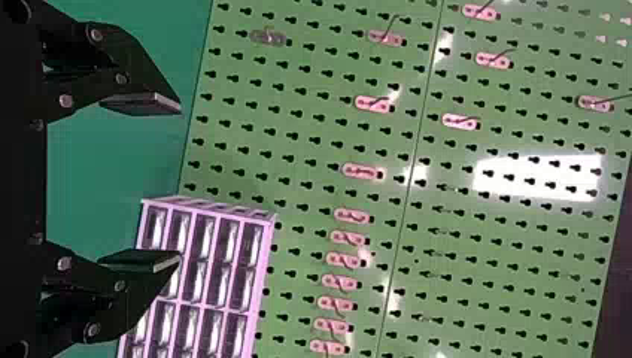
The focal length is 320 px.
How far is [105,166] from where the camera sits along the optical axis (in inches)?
16.99

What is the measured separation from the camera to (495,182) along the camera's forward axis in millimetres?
725

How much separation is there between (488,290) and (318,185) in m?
0.46

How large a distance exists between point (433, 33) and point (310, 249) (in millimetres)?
553

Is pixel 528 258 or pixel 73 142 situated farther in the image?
pixel 528 258

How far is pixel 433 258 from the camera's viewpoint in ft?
2.37

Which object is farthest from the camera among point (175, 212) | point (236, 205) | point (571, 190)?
point (571, 190)

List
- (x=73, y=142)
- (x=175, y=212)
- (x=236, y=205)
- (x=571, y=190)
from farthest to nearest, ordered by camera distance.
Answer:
1. (x=571, y=190)
2. (x=236, y=205)
3. (x=175, y=212)
4. (x=73, y=142)

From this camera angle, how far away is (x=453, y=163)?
72.1 centimetres

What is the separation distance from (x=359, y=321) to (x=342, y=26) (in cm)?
65.8

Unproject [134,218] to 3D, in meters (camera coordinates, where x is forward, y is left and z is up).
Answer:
(0.536, 0.302, -0.063)

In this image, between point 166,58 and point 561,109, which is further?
point 561,109

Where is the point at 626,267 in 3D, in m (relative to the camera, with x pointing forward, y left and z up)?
(0.807, -0.787, -0.219)

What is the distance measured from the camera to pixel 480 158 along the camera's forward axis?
0.72 m

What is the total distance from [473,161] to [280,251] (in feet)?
1.56

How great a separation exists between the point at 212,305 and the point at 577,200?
2.691 ft

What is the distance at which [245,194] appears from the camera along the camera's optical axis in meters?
0.70

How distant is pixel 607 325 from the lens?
812 mm

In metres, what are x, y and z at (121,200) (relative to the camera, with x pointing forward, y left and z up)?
(0.487, 0.295, -0.030)

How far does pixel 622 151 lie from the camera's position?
0.74m

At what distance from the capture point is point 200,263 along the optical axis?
21.54 inches

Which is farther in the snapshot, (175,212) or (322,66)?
(322,66)

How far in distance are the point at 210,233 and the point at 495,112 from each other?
2.158 feet
